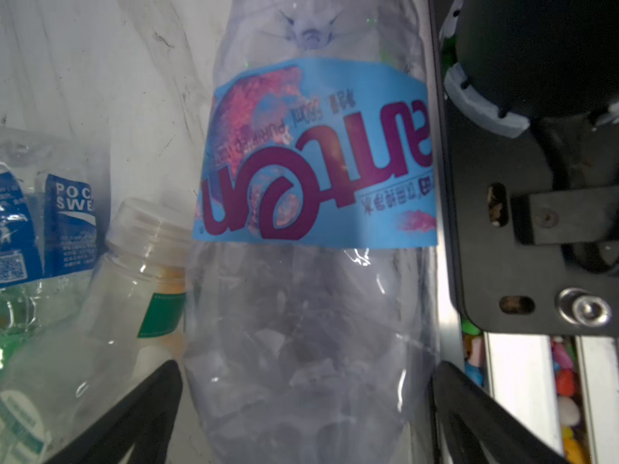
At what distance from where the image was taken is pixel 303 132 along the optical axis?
81 mm

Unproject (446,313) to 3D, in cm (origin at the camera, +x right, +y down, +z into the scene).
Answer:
(5.7, 3.1, 10.8)

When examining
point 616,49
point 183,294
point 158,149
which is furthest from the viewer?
point 158,149

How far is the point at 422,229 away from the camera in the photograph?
8.2 centimetres

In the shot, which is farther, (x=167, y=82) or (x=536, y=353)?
(x=167, y=82)

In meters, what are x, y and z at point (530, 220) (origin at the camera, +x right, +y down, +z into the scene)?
(0.075, -0.004, 0.088)

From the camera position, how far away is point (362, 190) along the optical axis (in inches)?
3.12

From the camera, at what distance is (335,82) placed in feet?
0.260

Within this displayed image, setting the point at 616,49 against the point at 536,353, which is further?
the point at 536,353

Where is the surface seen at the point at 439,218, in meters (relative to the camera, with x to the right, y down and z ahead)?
(0.056, -0.005, 0.112)

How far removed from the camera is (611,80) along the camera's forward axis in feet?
0.226

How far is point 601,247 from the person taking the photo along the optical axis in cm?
8.3

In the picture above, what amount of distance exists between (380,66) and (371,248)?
5.2cm

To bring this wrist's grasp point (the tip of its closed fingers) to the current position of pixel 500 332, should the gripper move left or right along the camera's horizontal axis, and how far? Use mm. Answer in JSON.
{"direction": "right", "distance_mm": 68}

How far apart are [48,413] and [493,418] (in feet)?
0.468

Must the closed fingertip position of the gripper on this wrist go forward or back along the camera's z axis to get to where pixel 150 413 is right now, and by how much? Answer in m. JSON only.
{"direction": "back", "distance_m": 0.019}

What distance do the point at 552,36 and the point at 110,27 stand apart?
248 millimetres

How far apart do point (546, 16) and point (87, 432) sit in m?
0.147

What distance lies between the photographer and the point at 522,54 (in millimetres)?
73

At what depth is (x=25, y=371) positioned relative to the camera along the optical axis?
0.099m

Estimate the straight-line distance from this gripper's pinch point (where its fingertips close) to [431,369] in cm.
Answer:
5.3

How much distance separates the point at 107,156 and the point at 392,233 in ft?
0.630

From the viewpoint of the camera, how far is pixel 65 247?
0.451ft

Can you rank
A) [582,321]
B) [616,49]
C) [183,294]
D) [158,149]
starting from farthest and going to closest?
[158,149]
[183,294]
[582,321]
[616,49]

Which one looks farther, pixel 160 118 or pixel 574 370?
pixel 160 118

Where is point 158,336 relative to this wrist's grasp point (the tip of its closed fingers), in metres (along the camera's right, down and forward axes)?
(-0.067, -0.006, 0.020)

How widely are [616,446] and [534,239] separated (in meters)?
0.072
